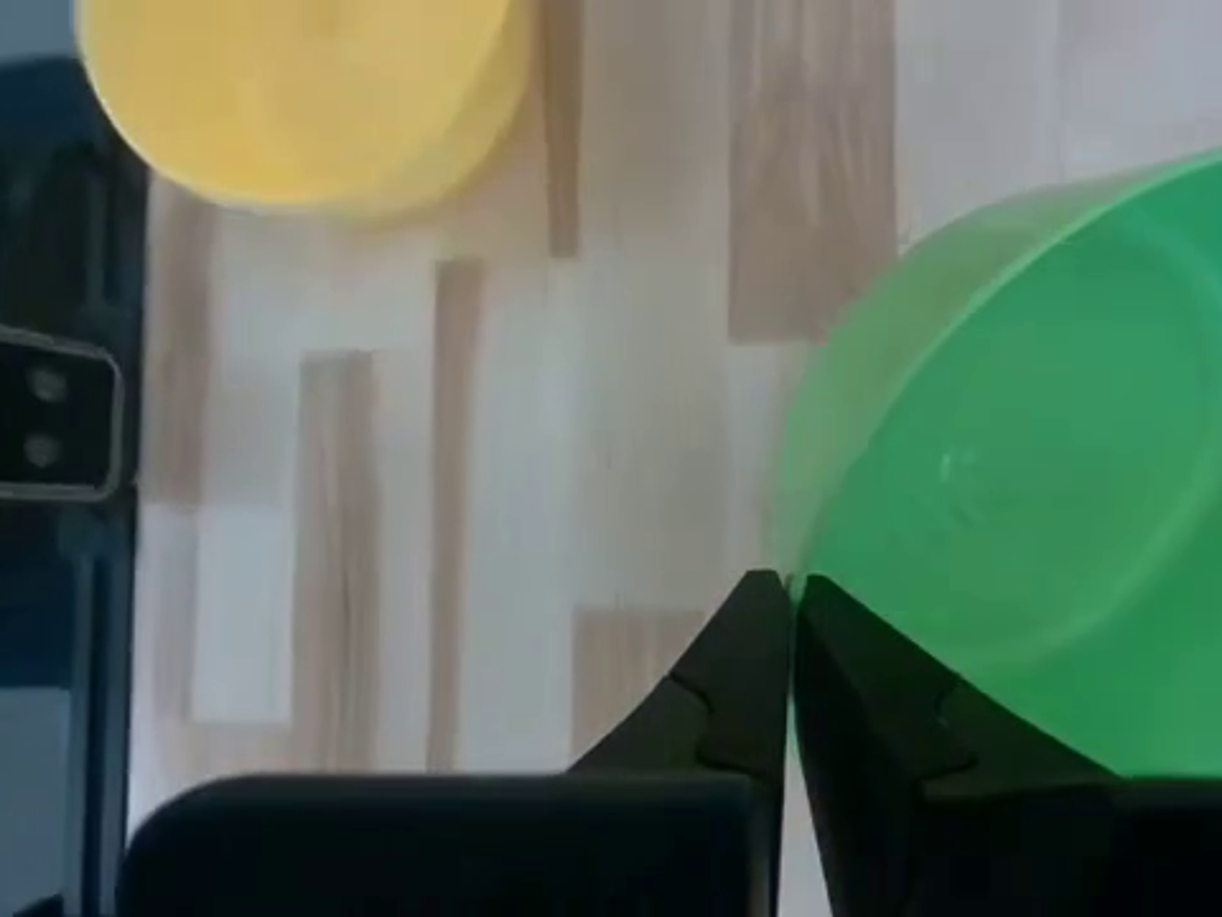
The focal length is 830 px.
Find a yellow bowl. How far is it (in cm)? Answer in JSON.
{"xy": [329, 105], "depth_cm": 24.6}
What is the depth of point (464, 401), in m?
0.24
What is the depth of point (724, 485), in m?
0.23
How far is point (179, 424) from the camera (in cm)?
25.4
